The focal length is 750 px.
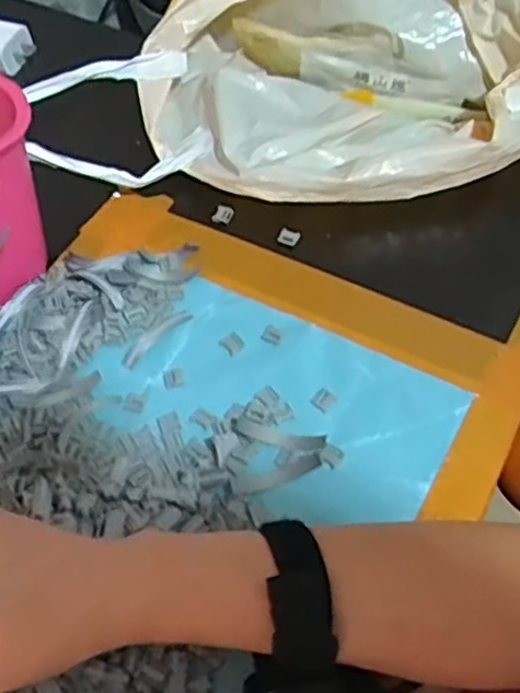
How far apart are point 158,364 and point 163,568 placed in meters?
0.188

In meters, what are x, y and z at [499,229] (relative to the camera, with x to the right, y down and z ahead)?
(0.180, -0.088, 0.561)

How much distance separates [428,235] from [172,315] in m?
0.197

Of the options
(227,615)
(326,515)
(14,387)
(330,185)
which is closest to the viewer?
(227,615)

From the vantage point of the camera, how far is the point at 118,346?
0.489m

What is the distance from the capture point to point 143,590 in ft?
1.014

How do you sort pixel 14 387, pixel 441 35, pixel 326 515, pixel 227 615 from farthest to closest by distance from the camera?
pixel 441 35, pixel 14 387, pixel 326 515, pixel 227 615

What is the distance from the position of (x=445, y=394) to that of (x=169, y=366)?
17.3 centimetres

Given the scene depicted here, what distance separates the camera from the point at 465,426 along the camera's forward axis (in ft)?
1.471

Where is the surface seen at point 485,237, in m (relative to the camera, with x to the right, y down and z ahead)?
(0.170, -0.082, 0.562)

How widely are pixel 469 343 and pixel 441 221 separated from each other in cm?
11.8

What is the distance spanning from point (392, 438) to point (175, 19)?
0.387 m

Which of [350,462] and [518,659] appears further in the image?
[350,462]

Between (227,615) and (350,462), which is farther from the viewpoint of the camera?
(350,462)

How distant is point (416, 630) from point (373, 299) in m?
0.232

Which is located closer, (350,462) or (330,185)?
(350,462)

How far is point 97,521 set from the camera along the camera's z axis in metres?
0.412

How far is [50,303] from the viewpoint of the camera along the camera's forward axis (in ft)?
1.622

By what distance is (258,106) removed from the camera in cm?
58.1

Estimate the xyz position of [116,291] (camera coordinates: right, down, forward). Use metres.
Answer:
(-0.095, -0.036, 0.505)

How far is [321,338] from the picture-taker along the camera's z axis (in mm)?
487

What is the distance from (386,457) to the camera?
1.424ft

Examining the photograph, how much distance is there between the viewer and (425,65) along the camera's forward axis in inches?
24.50
